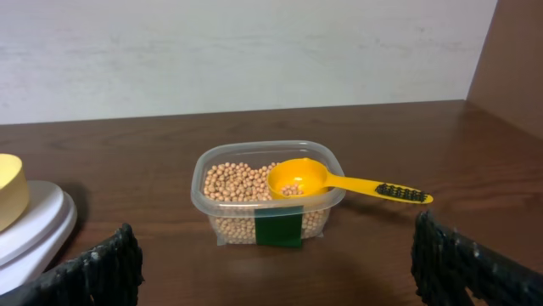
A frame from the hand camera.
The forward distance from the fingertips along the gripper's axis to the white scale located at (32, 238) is 0.13 metres.
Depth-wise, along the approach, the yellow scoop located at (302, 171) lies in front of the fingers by 0.20 metres.
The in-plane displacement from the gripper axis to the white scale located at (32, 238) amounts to 0.23 metres to the left and 0.12 metres down.
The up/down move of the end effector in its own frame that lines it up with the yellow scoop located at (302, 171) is 0.08 metres down.
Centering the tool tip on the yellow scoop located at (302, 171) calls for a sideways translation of 0.04 metres to the right.
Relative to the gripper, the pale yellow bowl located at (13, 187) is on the left.
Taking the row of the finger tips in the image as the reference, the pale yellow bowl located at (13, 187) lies above it.
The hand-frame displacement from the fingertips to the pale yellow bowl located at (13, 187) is 0.25 metres to the left, 0.07 metres down and 0.16 metres forward.
